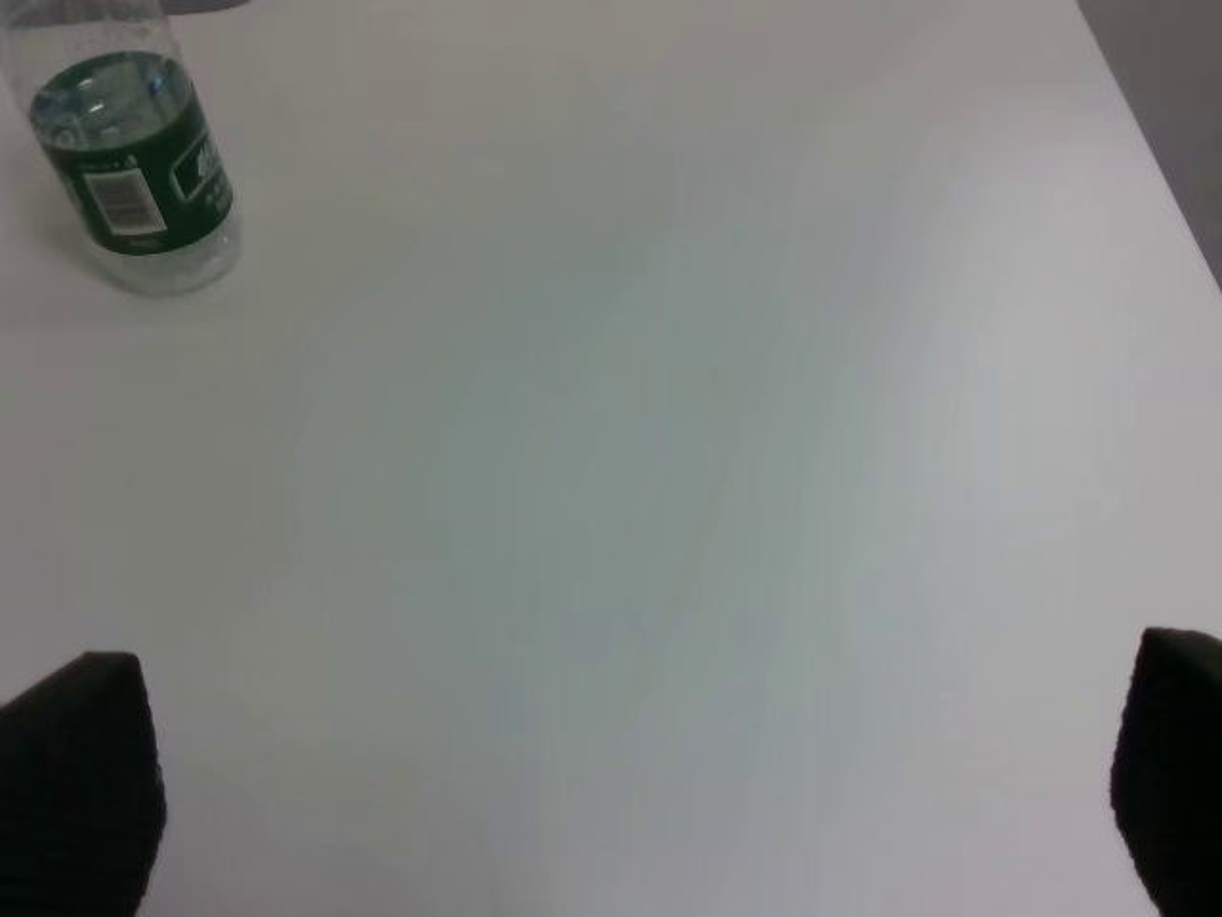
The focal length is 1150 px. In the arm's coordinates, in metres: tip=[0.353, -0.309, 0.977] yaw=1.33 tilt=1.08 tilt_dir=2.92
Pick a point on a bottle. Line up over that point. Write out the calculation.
Bottle: at (128, 172)
Going straight down, the gripper lands: below the image
Error right in the image ≈ -0.175 m
Error up in the image ≈ 0.285 m
Image right, in the arm's axes = (cos(yaw), sin(yaw)) = (cos(1.33), sin(1.33)) = (0.238, 0.971)
Image up, in the arm's axes = (-sin(yaw), cos(yaw)) = (-0.971, 0.238)
Move = error right · image right + error up · image up = -0.175 · (0.238, 0.971) + 0.285 · (-0.971, 0.238) = (-0.318, -0.102) m
Target = tip + move = (0.353, -0.309) + (-0.318, -0.102) = (0.035, -0.411) m
Distance to move = √((-0.318)² + (-0.102)²) = 0.334 m
Already lined up (within 0.02 m)? 0.334 ≥ 0.02, so no
